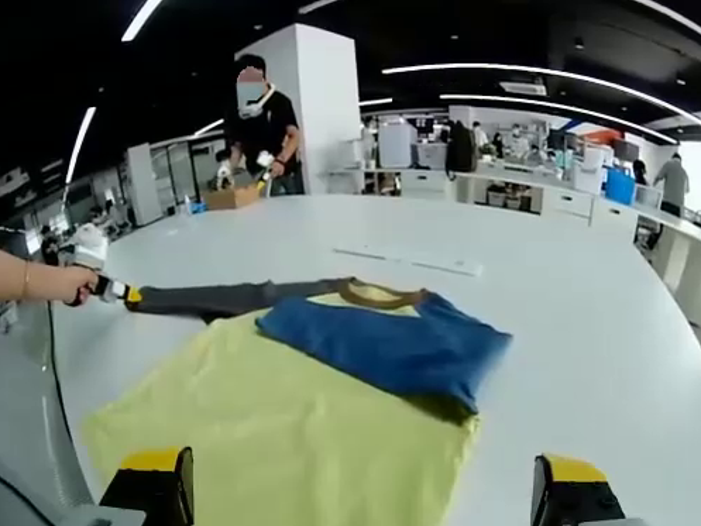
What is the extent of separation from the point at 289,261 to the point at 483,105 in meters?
6.420

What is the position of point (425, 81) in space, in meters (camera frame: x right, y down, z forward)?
(1.463, -3.838, 5.217)

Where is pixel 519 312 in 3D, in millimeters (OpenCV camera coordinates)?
(232, 60, 358)

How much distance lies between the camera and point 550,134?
4446 millimetres

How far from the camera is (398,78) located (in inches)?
202.23

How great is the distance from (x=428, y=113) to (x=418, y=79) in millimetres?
788

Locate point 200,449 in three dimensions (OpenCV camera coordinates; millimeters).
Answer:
(-133, 154, 197)

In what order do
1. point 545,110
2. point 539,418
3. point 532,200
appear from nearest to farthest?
point 539,418 < point 532,200 < point 545,110

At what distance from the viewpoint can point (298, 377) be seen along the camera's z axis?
282mm

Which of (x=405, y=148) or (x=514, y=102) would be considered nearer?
(x=405, y=148)

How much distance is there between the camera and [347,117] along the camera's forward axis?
3.175 metres

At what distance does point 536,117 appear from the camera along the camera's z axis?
4628 mm

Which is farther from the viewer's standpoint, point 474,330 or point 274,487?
point 474,330

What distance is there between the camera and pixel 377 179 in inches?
117.22

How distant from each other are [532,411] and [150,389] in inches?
15.98

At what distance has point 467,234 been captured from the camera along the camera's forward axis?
0.670m

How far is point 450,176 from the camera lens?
2219 millimetres

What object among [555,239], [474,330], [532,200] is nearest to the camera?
[474,330]

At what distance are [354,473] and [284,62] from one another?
337.9 cm

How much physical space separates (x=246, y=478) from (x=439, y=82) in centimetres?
664.9

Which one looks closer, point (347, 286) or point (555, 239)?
point (347, 286)

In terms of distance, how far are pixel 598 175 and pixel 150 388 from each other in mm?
2554

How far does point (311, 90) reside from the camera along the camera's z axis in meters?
2.716
